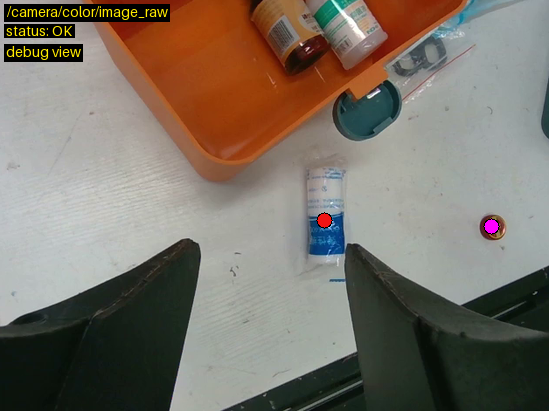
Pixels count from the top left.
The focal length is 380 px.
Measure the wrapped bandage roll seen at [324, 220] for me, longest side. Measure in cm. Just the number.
9

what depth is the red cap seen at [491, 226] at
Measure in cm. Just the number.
38

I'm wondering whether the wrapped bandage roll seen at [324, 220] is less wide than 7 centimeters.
yes

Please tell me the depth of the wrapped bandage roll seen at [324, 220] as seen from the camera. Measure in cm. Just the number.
32

